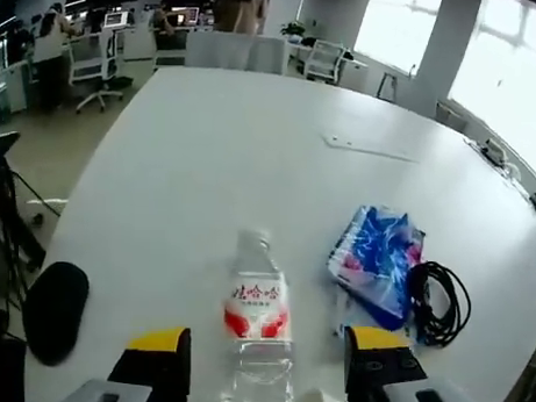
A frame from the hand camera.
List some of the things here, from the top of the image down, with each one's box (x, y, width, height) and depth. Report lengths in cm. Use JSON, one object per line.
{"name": "green potted plant", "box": [280, 21, 26, 22], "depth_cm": 271.1}
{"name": "white office chair", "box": [185, 31, 70, 40], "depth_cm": 81.4}
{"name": "white office chair", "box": [248, 36, 42, 40], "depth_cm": 90.5}
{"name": "white office chair", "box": [303, 40, 43, 44], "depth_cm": 268.3}
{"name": "blue tissue pack", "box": [327, 206, 97, 124], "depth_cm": 23.7}
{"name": "coiled black cable", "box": [407, 261, 65, 86], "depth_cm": 20.7}

